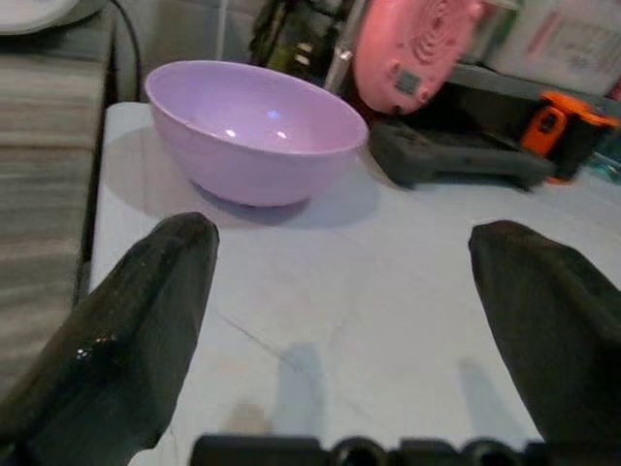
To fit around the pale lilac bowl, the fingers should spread 0.12 m.
